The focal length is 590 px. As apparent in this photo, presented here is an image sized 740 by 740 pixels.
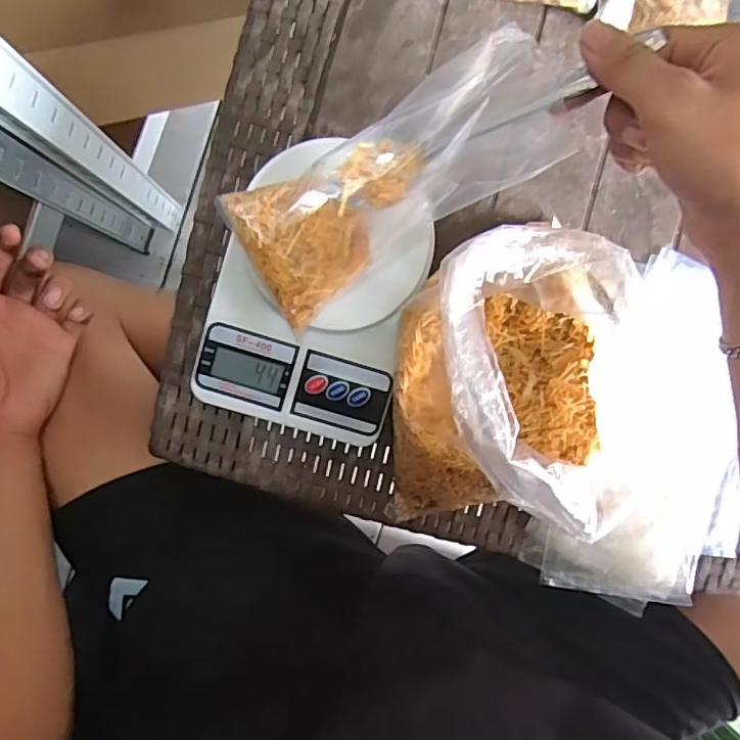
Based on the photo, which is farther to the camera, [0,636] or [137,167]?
[137,167]

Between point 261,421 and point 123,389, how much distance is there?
134 mm

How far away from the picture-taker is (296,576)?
44.1 cm

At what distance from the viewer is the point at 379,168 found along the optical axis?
0.313 metres

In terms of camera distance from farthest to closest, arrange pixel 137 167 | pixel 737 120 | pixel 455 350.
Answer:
1. pixel 137 167
2. pixel 455 350
3. pixel 737 120

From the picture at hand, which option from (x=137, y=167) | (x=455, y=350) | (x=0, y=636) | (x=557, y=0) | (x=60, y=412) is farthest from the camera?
(x=137, y=167)

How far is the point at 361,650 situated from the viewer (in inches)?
15.44

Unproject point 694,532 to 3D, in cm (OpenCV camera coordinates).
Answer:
(22.8, 11.4, 41.2)

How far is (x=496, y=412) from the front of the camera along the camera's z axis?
286 mm

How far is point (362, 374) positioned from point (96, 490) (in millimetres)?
216

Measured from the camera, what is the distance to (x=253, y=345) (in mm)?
378

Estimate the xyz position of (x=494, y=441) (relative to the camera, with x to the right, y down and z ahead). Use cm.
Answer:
(6.0, 3.4, 28.4)

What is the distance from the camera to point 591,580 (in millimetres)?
406

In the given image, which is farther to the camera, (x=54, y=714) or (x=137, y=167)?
(x=137, y=167)

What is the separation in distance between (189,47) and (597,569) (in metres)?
0.560

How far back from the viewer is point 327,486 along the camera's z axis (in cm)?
40.6

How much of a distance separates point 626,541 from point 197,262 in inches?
13.78

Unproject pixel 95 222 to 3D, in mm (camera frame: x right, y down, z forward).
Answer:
(-300, -161, 641)

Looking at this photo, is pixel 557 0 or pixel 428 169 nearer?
pixel 428 169

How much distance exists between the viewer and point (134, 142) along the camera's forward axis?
603mm

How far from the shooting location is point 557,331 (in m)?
0.384

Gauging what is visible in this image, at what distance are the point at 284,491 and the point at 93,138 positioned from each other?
360 mm

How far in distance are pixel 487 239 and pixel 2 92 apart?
13.22 inches
